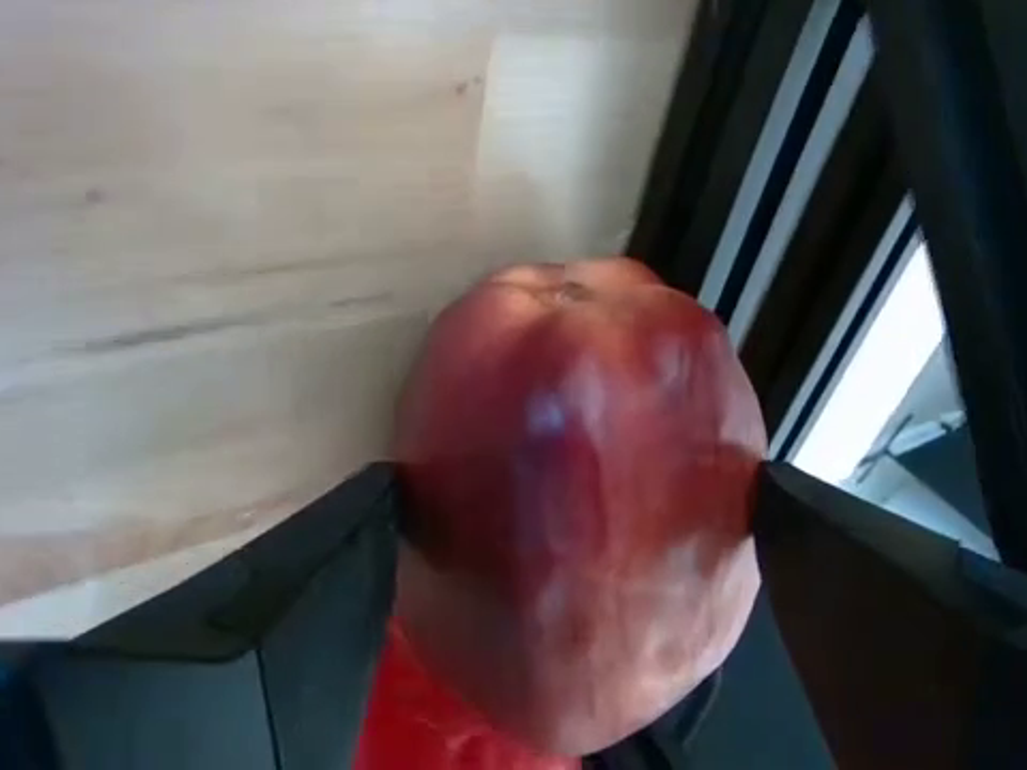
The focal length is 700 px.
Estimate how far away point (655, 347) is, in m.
0.097
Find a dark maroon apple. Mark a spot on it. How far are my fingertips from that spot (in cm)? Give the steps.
Where the fingertips would meet: pixel (594, 506), depth ≈ 10.9 cm
Dark maroon apple: pixel (580, 450), depth ≈ 9.1 cm
Ahead = object depth - fingertip depth = 9.1 - 10.9 = -1.8 cm
Right of the fingertips ≈ -0.3 cm
Down from the fingertips ≈ -1.0 cm
Total distance = sqrt(ahead^2 + right^2 + down^2) = sqrt((-1.8)^2 + (-0.3)^2 + (-1.0)^2) = 2.1 cm
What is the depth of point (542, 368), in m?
0.092
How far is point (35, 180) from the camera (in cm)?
8.3
